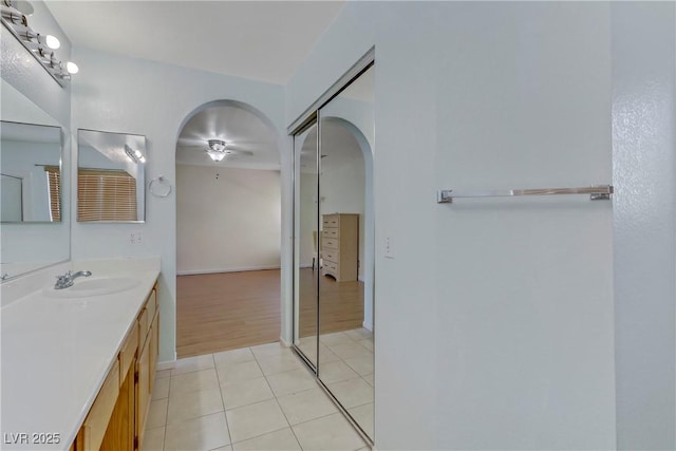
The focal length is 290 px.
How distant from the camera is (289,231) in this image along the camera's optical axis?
295 cm

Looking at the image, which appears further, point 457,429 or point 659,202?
point 457,429

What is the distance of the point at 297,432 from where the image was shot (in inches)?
70.2

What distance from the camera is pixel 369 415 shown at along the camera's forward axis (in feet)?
5.87

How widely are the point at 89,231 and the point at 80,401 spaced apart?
2.20 meters

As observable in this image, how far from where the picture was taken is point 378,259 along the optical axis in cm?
154

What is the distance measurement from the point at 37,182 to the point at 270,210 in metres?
6.08

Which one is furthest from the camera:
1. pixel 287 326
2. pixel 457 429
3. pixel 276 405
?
pixel 287 326

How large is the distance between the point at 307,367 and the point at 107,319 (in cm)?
178

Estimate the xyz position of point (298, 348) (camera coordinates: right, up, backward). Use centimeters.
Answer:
(-40, -122, -288)

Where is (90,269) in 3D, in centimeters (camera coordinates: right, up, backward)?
(-194, -35, -226)

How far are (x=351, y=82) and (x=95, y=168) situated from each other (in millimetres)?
2143

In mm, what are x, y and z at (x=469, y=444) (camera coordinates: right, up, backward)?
(514, -855, -1129)

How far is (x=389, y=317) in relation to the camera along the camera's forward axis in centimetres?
145

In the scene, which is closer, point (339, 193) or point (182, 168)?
point (339, 193)

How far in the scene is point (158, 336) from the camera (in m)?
2.44

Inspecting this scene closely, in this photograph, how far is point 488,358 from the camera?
109 centimetres

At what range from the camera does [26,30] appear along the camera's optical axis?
61.5 inches

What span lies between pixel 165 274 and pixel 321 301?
4.60 feet

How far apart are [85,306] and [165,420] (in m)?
1.02

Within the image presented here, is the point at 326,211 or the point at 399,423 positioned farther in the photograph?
the point at 326,211

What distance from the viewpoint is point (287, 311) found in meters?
2.97

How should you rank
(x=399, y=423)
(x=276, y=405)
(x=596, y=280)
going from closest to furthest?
1. (x=596, y=280)
2. (x=399, y=423)
3. (x=276, y=405)
